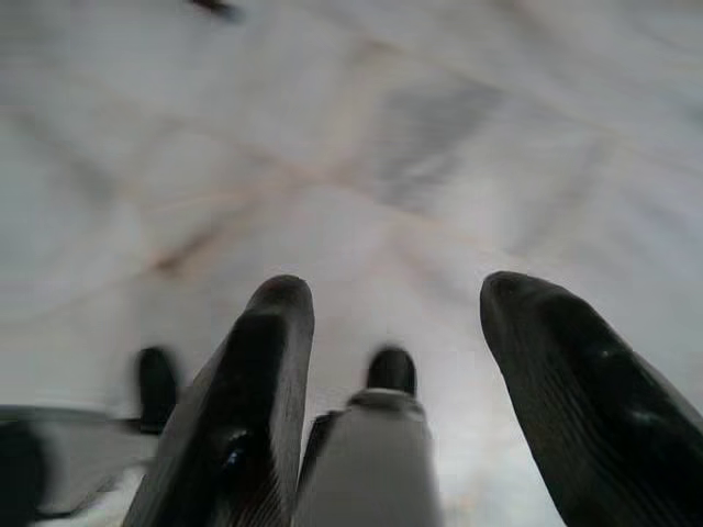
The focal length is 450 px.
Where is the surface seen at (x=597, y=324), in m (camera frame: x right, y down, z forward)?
(0.041, 0.011, 0.074)

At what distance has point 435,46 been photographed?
0.769m

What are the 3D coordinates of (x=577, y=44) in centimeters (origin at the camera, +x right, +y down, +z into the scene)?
(39.8, -38.2, 77.7)

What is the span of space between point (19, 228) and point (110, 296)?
8.43 inches

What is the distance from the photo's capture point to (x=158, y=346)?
70.2 centimetres

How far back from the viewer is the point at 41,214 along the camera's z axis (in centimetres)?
76.6

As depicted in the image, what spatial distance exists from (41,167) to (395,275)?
25.76 inches

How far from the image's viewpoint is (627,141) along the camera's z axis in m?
0.755

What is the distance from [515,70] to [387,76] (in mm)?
223

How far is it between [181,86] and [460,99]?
19.43 inches

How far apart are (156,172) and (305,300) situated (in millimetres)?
741

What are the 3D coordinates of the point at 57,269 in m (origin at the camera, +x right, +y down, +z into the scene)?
(-0.500, 0.016, 0.747)

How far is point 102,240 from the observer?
75.0 centimetres

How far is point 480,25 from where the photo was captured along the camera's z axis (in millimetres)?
776

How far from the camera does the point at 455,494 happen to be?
0.601 metres

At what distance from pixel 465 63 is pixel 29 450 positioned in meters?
0.781

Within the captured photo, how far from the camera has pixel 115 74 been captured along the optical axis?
0.802 meters

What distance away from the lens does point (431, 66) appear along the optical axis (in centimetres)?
76.3
